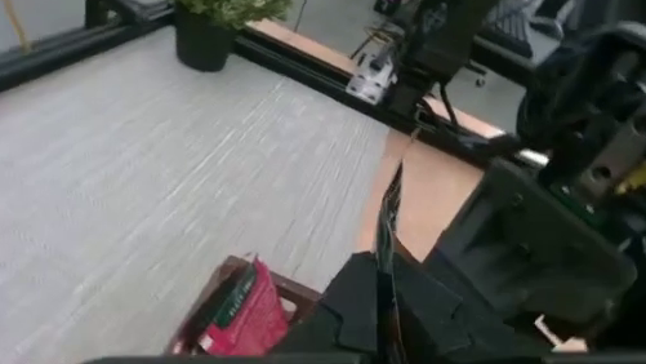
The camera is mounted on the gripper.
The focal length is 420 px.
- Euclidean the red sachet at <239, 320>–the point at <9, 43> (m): 2.186
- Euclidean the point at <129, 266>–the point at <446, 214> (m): 0.344
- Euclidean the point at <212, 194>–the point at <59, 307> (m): 0.155
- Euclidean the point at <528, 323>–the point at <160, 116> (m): 0.407
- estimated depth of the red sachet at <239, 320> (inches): 8.1
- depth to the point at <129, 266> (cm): 30.6
